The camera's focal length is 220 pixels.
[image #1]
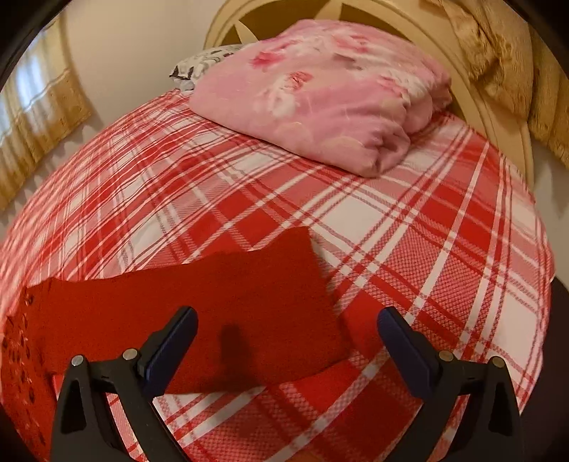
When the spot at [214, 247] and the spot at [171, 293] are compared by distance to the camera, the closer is the spot at [171, 293].
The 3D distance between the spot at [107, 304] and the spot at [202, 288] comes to 0.12 metres.
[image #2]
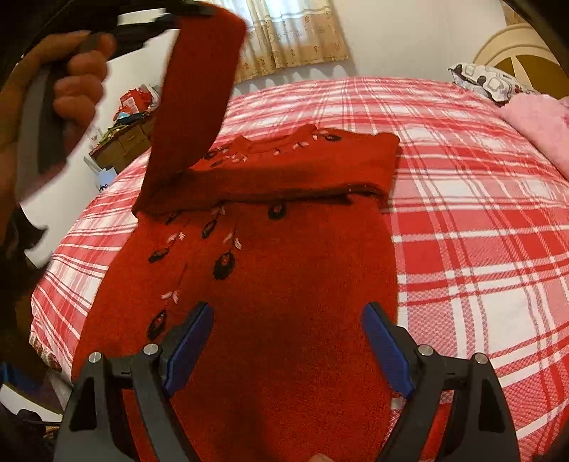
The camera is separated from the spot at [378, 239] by 0.16 metres.
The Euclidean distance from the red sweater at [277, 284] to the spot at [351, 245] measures 0.06 metres.
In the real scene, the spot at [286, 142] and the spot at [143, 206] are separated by 0.25 metres, point to point.
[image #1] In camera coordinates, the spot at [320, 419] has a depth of 0.09 metres.
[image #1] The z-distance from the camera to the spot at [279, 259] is 0.16 metres.
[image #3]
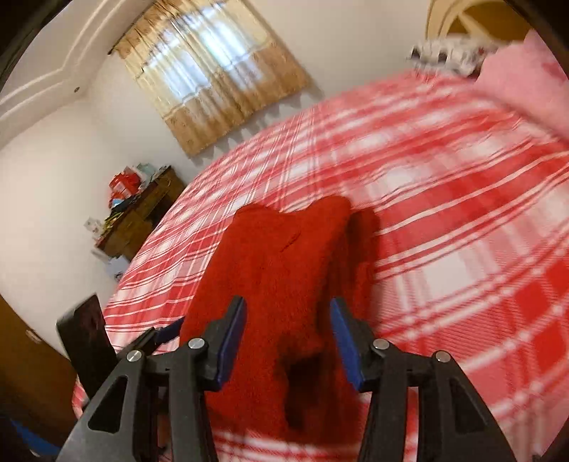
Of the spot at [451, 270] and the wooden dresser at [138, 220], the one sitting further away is the wooden dresser at [138, 220].
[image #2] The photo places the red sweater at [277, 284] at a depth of 0.16 metres.
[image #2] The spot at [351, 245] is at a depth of 0.16 metres.
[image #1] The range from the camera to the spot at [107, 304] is 0.16 metres.
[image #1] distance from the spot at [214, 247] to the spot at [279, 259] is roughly 0.07 metres
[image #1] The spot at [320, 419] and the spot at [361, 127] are 0.26 metres apart.
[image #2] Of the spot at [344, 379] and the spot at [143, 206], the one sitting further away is the spot at [143, 206].
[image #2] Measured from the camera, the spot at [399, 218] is 0.18 metres away.
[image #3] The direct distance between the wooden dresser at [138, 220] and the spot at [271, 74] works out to 1.79 metres.
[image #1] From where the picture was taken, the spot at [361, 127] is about 0.21 metres away.
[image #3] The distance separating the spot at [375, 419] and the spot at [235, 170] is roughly 0.82 metres.
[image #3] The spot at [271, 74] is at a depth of 1.47 metres.
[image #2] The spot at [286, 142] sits 0.34 metres from the camera.
